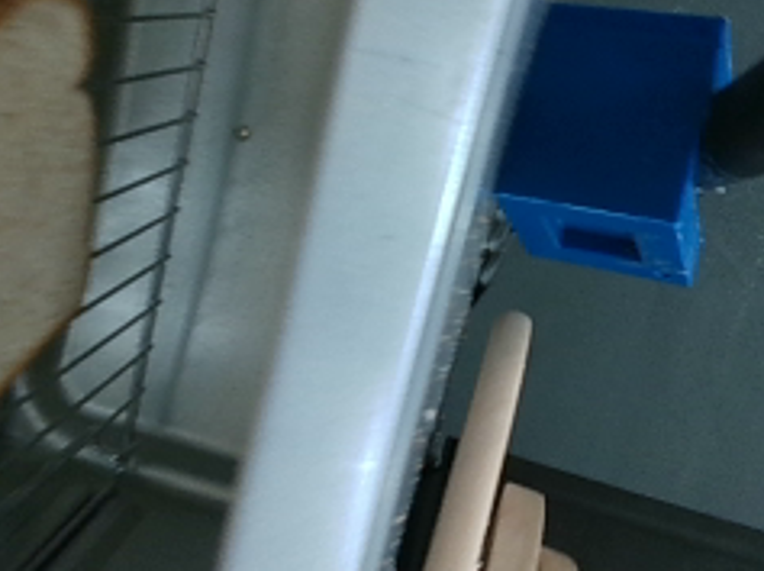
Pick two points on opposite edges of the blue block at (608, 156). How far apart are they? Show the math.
Real size ≈ 5.8 cm
Edge pixels: (590, 261), (634, 14)
Size in the image = sqrt((634 - 590)^2 + (261 - 14)^2) = 251 px
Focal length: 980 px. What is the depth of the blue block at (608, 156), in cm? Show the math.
Depth = focal length * real size / size in the image = 980 * 5.8 / 251 = 22.6 cm
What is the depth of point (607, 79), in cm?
21.6
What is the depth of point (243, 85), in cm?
37.7
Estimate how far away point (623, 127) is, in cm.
21.0
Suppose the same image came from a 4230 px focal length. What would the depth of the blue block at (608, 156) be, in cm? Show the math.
Depth = focal length * real size / size in the image = 4230 * 5.8 / 251 = 97.7 cm
